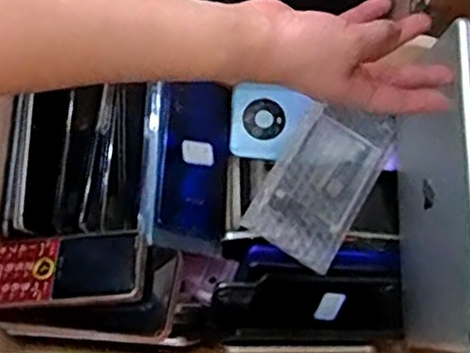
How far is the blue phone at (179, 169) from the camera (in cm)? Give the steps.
Opposite edges: (191, 82), (181, 251)
Physical size across the line of sight ≈ 15.4 cm
Size in pixels = sqrt((191 - 181)^2 + (251 - 82)^2) = 169 px
Focal length ≈ 680 px
Distance = focal length * physical size / size in pixels = 680 * 15.4 / 169 = 62.0 cm
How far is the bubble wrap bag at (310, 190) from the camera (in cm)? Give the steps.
Opposite edges: (388, 115), (302, 265)
Physical size across the line of sight ≈ 15.9 cm
Size in pixels = sqrt((388 - 302)^2 + (265 - 115)^2) = 173 px
Distance = focal length * physical size / size in pixels = 680 * 15.9 / 173 = 62.5 cm
